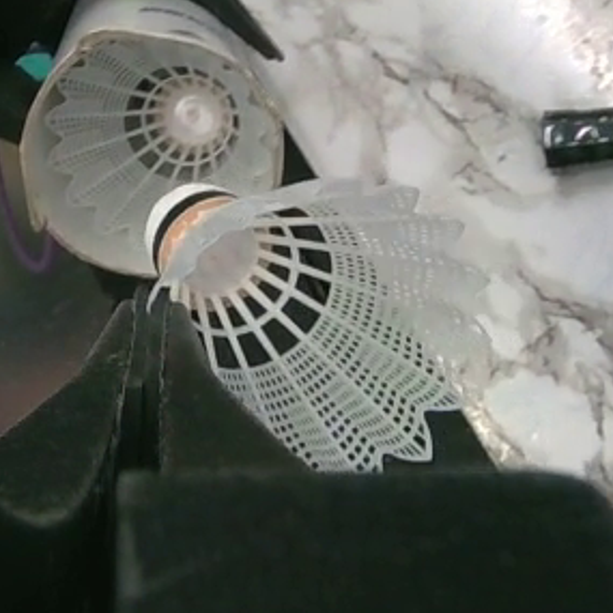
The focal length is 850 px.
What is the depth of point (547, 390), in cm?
39.1
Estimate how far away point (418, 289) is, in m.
0.186
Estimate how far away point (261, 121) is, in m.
0.217
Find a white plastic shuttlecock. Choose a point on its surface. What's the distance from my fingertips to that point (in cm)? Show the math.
Where the fingertips would meet: at (156, 312), depth ≈ 14.9 cm
White plastic shuttlecock: at (158, 115), depth ≈ 22.2 cm
Ahead = object depth - fingertip depth = 22.2 - 14.9 = 7.3 cm
Right of the fingertips ≈ -0.2 cm
Down from the fingertips ≈ -4.2 cm
Straight-line distance = √(ahead² + right² + down²) = √(7.3² + (-0.2)² + (-4.2)²) = 8.4 cm
